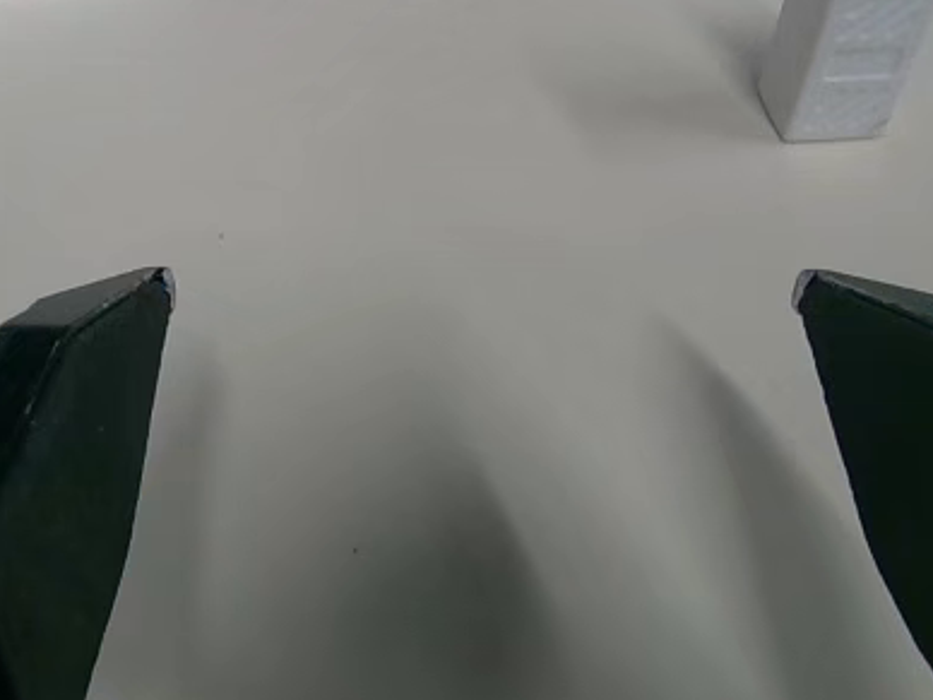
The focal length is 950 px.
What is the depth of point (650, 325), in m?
0.14
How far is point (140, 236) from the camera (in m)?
0.16
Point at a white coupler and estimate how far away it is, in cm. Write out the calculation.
Pixel: (854, 34)
Opposite edges: (779, 13), (912, 55)
Apparent span = sqrt((912 - 779)^2 + (55 - 13)^2) = 139 px
Actual span ≈ 2.3 cm
Distance = focal length * actual span / apparent span = 950 * 2.3 / 139 = 15.7 cm
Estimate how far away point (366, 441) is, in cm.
13.0
